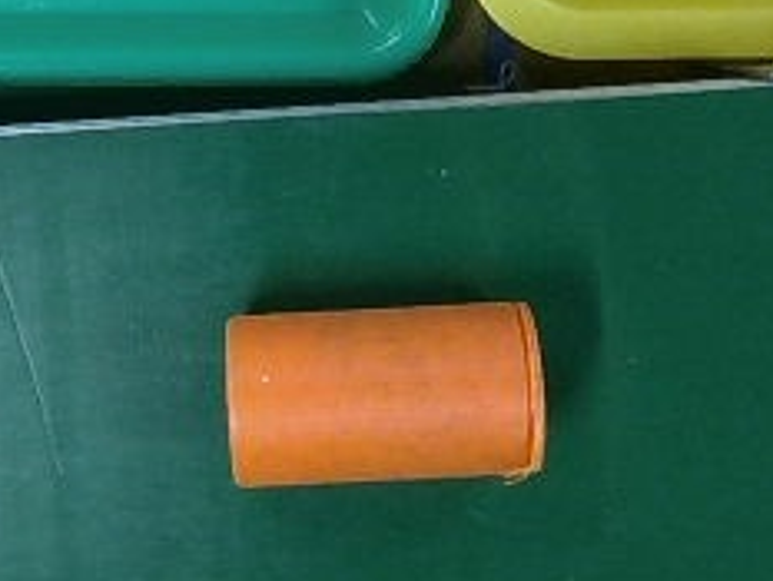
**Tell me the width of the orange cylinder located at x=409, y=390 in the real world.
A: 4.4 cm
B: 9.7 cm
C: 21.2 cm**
A

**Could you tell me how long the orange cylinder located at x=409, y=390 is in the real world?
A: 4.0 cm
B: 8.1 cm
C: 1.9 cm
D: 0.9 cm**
B

